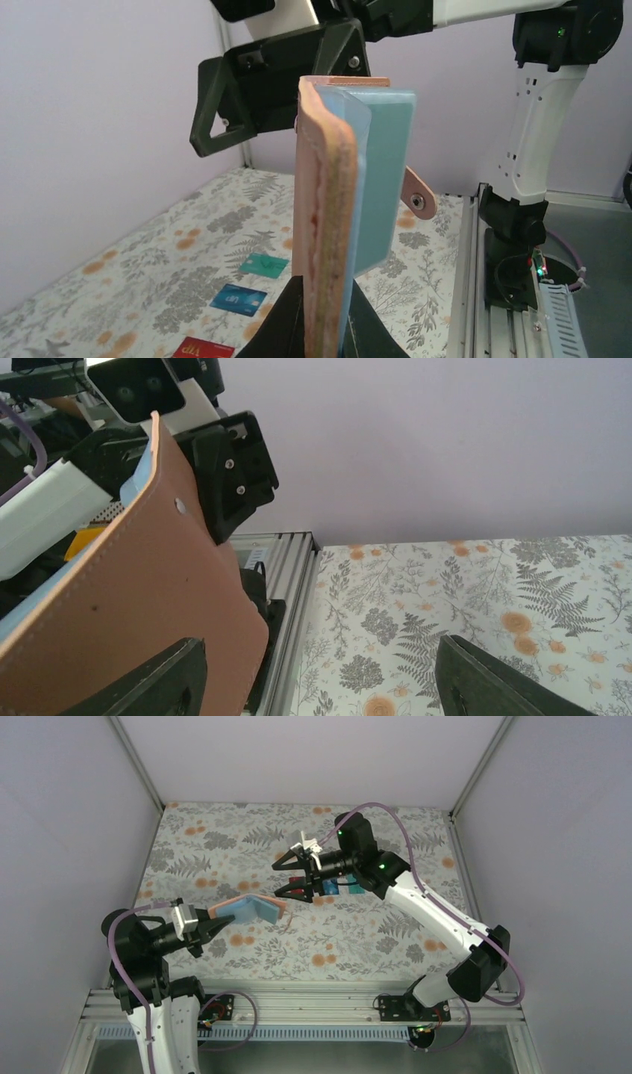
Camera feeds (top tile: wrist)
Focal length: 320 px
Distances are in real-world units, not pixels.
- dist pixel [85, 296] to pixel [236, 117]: 55.8 cm.
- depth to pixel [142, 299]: 56.3 cm.
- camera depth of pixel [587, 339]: 43.3 cm.
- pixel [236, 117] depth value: 24.6 cm.
